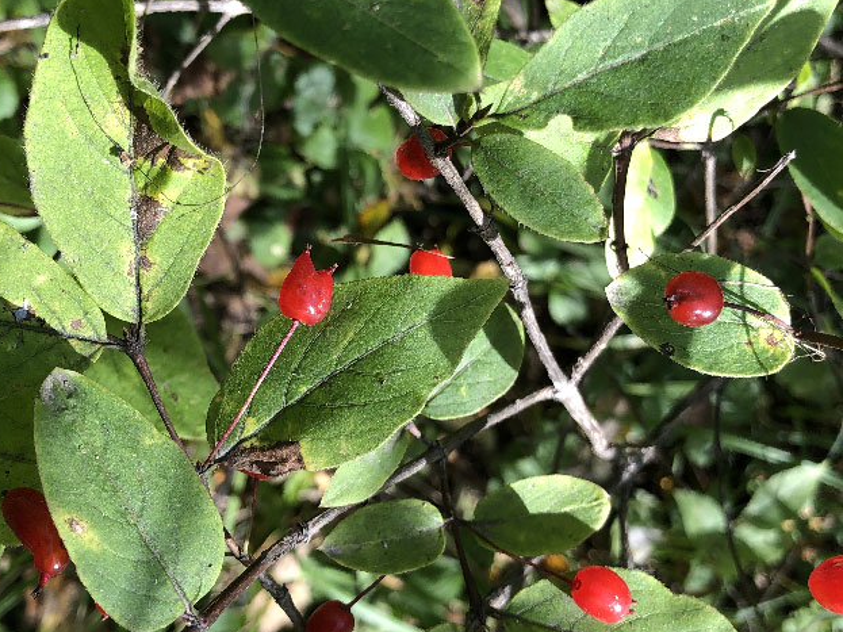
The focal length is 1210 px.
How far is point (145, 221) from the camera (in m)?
0.144
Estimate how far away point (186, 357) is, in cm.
19.4
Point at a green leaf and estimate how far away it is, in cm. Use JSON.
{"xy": [130, 150], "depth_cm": 14.0}
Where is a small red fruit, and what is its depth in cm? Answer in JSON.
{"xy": [35, 531], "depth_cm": 14.9}
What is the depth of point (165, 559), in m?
0.138
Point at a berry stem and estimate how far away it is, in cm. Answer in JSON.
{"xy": [252, 393], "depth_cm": 15.4}
